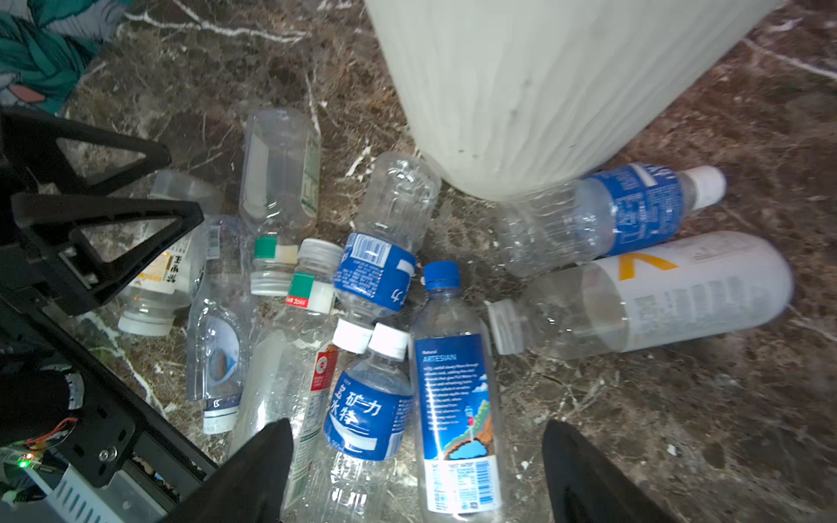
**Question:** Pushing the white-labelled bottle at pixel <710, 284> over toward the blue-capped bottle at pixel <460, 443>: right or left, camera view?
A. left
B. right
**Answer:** A

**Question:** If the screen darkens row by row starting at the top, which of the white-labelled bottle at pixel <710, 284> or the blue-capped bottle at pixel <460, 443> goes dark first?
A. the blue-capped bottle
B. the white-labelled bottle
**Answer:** B

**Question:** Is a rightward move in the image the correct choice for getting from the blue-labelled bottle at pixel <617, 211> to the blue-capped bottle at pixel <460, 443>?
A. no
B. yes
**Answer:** A

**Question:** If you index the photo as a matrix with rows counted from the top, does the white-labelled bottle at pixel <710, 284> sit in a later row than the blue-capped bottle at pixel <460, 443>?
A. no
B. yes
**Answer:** A

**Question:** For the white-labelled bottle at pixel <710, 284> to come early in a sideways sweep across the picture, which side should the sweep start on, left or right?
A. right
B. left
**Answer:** A

